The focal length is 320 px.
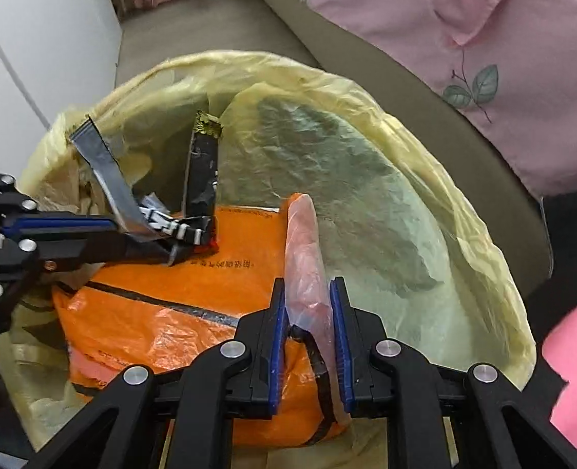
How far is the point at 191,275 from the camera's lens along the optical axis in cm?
13.8

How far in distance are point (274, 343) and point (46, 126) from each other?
648 millimetres

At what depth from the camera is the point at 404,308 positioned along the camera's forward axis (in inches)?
4.71

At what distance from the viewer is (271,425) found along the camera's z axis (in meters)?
0.091

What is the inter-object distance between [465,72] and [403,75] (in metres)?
0.167

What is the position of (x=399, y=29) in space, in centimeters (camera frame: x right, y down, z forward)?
(18.9, -35.4, 44.1)

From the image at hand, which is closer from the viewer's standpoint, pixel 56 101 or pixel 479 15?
pixel 479 15

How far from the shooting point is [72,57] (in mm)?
599

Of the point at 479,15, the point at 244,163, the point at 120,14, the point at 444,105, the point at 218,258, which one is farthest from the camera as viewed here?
the point at 120,14

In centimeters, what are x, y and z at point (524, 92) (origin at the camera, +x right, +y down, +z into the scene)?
(28.3, -16.6, 27.4)

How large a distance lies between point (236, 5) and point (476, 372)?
155.1 cm

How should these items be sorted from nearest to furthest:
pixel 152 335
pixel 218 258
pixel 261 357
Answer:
pixel 261 357
pixel 152 335
pixel 218 258

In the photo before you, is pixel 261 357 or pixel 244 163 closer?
pixel 261 357

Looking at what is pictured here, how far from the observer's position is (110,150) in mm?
157

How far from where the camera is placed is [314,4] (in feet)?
2.242

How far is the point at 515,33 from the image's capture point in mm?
242

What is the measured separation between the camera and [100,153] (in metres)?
0.143

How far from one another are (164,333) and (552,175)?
41.8 cm

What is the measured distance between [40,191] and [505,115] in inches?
18.71

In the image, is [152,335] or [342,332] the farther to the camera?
[152,335]

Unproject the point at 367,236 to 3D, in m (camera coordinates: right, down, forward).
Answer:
(0.035, 0.001, 0.139)

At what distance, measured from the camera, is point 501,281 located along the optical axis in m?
0.098

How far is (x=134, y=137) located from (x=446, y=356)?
191mm
